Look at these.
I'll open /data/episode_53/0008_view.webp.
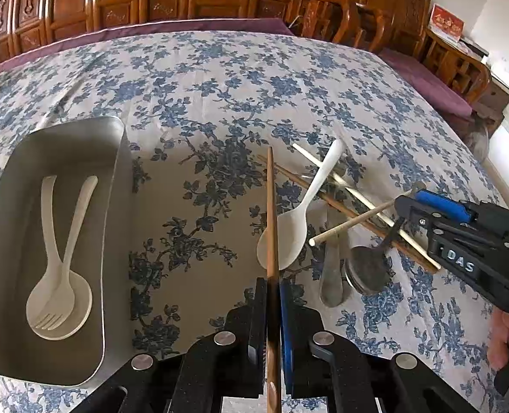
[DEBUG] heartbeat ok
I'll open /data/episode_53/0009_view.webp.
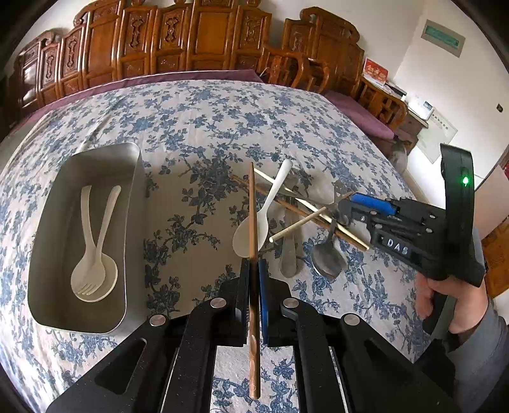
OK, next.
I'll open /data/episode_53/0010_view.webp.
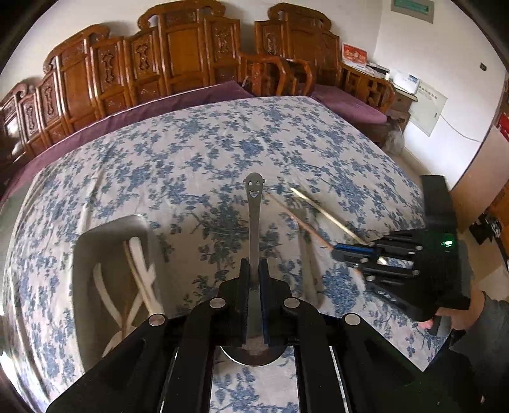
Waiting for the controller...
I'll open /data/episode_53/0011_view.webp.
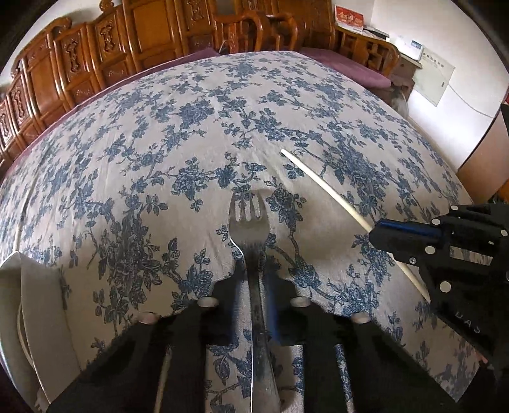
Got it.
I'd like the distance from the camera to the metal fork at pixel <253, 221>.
5.2in
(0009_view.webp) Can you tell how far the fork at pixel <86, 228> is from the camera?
6.4in
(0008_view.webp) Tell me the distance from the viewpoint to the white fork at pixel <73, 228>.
7.1in
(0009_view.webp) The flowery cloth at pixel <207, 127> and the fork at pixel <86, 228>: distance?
10.4in
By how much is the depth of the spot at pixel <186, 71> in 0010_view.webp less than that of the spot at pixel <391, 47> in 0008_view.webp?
10.9in
